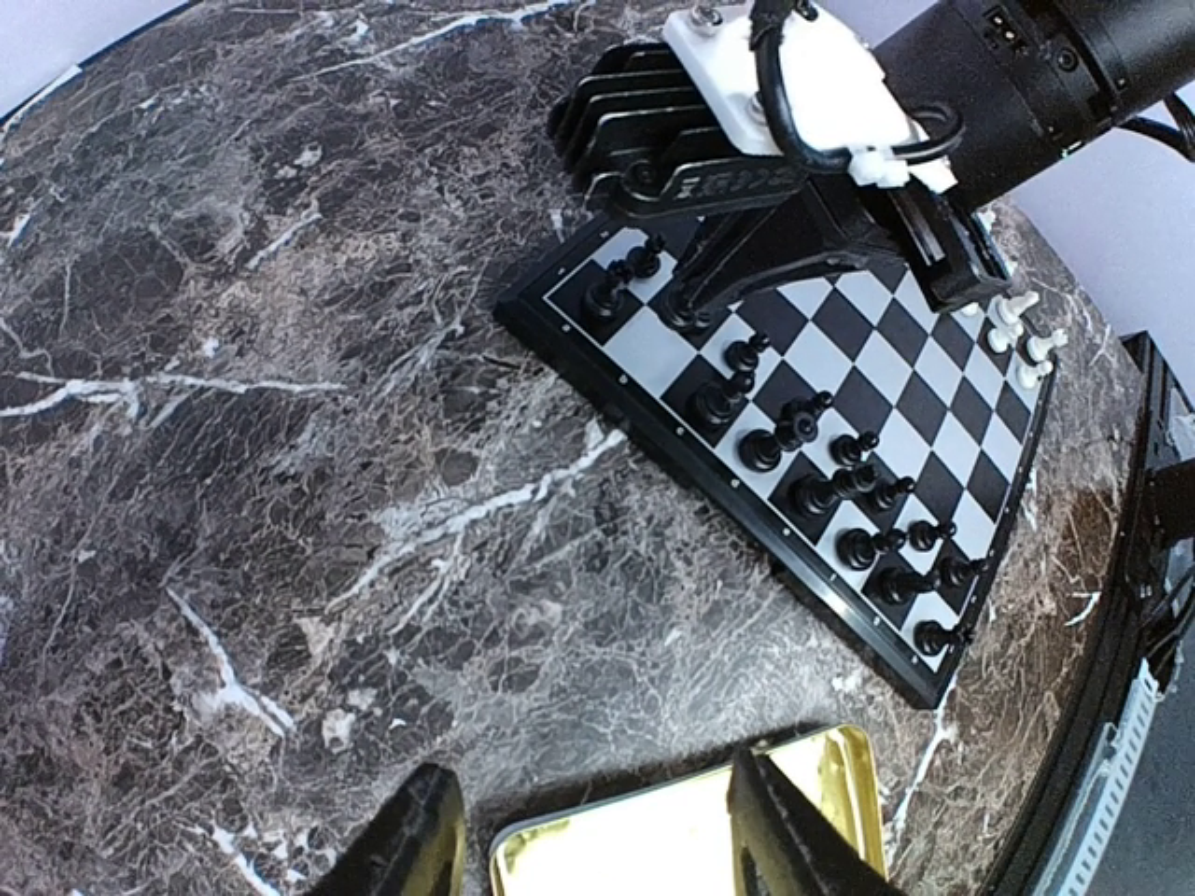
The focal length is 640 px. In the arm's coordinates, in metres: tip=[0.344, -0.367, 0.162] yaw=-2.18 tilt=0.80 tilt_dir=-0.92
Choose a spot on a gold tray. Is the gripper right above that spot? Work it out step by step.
Gold tray: at (654, 840)
Spot straight below the gripper: (479, 717)
Gap right in the picture ~ 0.069 m
Gap up in the picture ~ -0.055 m
Picture right, in the arm's axes = (cos(yaw), sin(yaw)) = (cos(-2.18), sin(-2.18)) = (-0.572, -0.820)
Picture up, in the arm's axes = (-sin(yaw), cos(yaw)) = (0.820, -0.572)
Move = gap right * picture right + gap up * picture up = 0.069 * (-0.572, -0.820) + (-0.055) * (0.820, -0.572) = (-0.085, -0.025) m
New position = tip + move = (0.344, -0.367) + (-0.085, -0.025) = (0.259, -0.392) m
Distance to move = sqrt((-0.085)**2 + (-0.025)**2) = 0.089 m
Lined up (within 0.02 m)? 0.089 >= 0.02, so no
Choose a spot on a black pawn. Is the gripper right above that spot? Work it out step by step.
Black pawn: at (923, 532)
Spot straight below the gripper: (479, 717)
Gap right in the picture ~ 0.204 m
Gap up in the picture ~ 0.071 m
Picture right, in the arm's axes = (cos(yaw), sin(yaw)) = (cos(-2.18), sin(-2.18)) = (-0.572, -0.820)
Picture up, in the arm's axes = (-sin(yaw), cos(yaw)) = (0.820, -0.572)
Move = gap right * picture right + gap up * picture up = 0.204 * (-0.572, -0.820) + 0.071 * (0.820, -0.572) = (-0.058, -0.208) m
New position = tip + move = (0.344, -0.367) + (-0.058, -0.208) = (0.286, -0.575) m
Distance to move = sqrt((-0.058)**2 + (-0.208)**2) = 0.216 m
Lined up (within 0.02 m)? 0.216 >= 0.02, so no
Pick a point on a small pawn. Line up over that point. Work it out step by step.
Small pawn: at (1039, 346)
Spot straight below the gripper: (479, 717)
Gap right in the picture ~ 0.354 m
Gap up in the picture ~ 0.197 m
Picture right, in the arm's axes = (cos(yaw), sin(yaw)) = (cos(-2.18), sin(-2.18)) = (-0.572, -0.820)
Picture up, in the arm's axes = (-sin(yaw), cos(yaw)) = (0.820, -0.572)
Move = gap right * picture right + gap up * picture up = 0.354 * (-0.572, -0.820) + 0.197 * (0.820, -0.572) = (-0.041, -0.403) m
New position = tip + move = (0.344, -0.367) + (-0.041, -0.403) = (0.303, -0.770) m
Distance to move = sqrt((-0.041)**2 + (-0.403)**2) = 0.405 m
Already lined up (within 0.02 m)? 0.405 >= 0.02, so no
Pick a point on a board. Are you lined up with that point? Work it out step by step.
Board: at (910, 374)
Spot straight below the gripper: (479, 717)
Gap right in the picture ~ 0.219 m
Gap up in the picture ~ 0.159 m
Picture right, in the arm's axes = (cos(yaw), sin(yaw)) = (cos(-2.18), sin(-2.18)) = (-0.572, -0.820)
Picture up, in the arm's axes = (-sin(yaw), cos(yaw)) = (0.820, -0.572)
Move = gap right * picture right + gap up * picture up = 0.219 * (-0.572, -0.820) + 0.159 * (0.820, -0.572) = (0.005, -0.271) m
New position = tip + move = (0.344, -0.367) + (0.005, -0.271) = (0.349, -0.638) m
Distance to move = sqrt(0.005**2 + (-0.271)**2) = 0.271 m
Lined up (within 0.02 m)? 0.271 >= 0.02, so no
